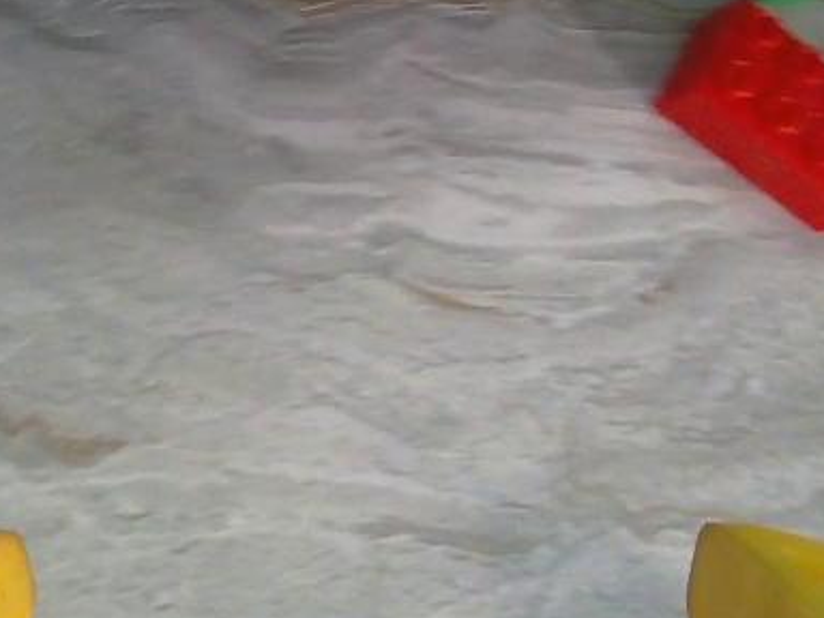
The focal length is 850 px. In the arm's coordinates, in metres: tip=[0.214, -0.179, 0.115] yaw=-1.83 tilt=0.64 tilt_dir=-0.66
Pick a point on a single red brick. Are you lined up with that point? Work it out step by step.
Single red brick: at (782, 110)
Where the gripper would land if lowered straight down: (231, 473)
Offset right in the picture ≈ 0.136 m
Offset up in the picture ≈ 0.090 m
Picture right, in the arm's axes = (cos(yaw), sin(yaw)) = (cos(-1.83), sin(-1.83)) = (-0.256, -0.967)
Picture up, in the arm's axes = (-sin(yaw), cos(yaw)) = (0.967, -0.256)
Move = offset right × picture right + offset up × picture up = 0.136 × (-0.256, -0.967) + 0.090 × (0.967, -0.256) = (0.052, -0.155) m
Goal = tip + move = (0.214, -0.179) + (0.052, -0.155) = (0.266, -0.334) m
Length of the move = √(0.052² + (-0.155)²) = 0.163 m
Lined up (within 0.02 m)? 0.163 ≥ 0.02, so no
